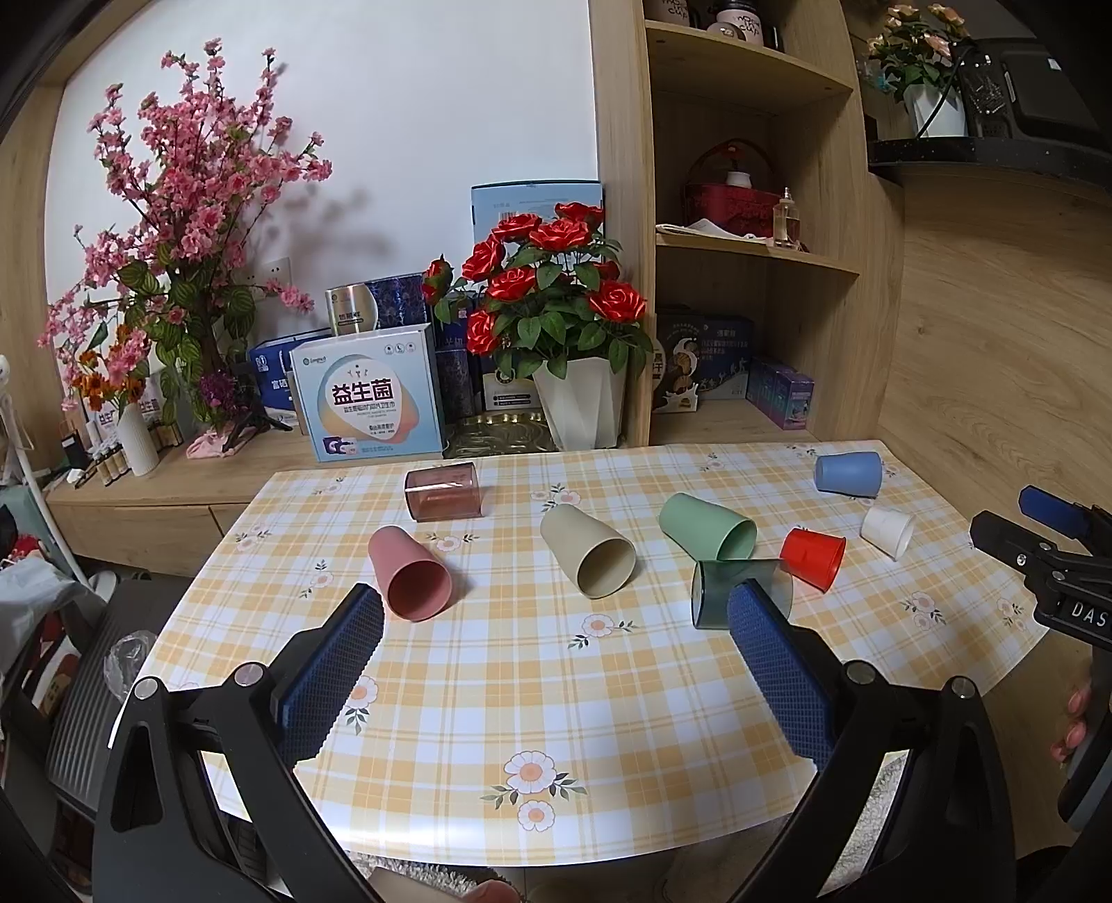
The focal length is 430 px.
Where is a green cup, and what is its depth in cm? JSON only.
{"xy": [708, 531], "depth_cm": 43.0}
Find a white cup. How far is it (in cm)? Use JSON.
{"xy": [886, 528], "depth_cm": 42.4}
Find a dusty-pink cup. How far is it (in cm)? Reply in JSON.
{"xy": [415, 584], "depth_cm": 43.2}
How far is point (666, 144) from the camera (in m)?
0.733
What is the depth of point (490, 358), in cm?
89.4
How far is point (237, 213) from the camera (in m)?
0.675
